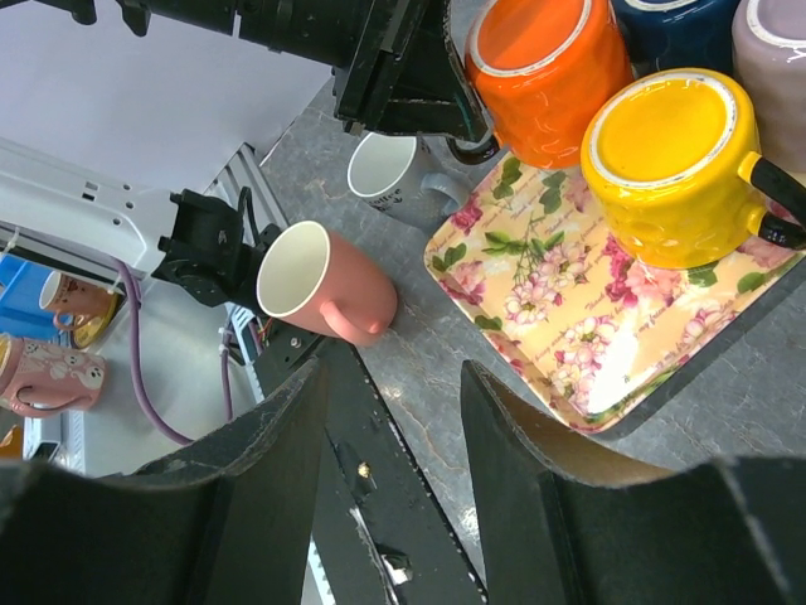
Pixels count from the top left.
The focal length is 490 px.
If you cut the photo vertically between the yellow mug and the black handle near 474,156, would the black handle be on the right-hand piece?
No.
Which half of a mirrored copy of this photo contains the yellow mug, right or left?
Left.
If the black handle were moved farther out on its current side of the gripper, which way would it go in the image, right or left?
Right.
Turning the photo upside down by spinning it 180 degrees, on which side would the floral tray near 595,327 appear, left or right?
Left.
